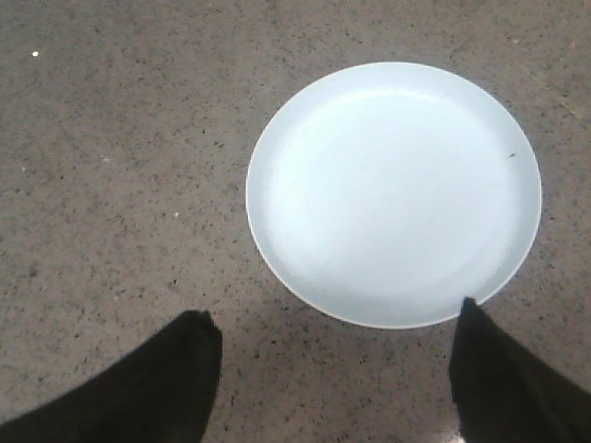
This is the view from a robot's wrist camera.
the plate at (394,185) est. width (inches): 7.2
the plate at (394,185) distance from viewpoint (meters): 0.344
